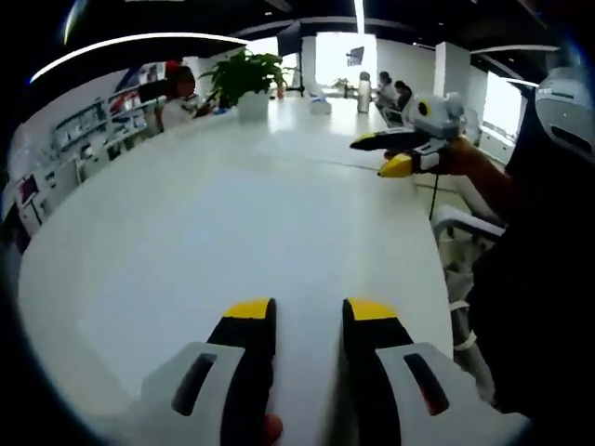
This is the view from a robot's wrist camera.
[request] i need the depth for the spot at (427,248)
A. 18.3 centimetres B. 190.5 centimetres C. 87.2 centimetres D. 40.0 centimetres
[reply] A
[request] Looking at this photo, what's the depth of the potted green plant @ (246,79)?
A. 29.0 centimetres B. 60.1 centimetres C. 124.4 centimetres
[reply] B
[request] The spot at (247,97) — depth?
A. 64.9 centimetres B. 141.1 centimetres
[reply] A
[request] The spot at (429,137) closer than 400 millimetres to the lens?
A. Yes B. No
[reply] A
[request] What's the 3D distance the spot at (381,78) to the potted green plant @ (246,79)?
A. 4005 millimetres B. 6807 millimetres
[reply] A
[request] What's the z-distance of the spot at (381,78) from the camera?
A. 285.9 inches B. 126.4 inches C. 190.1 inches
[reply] B
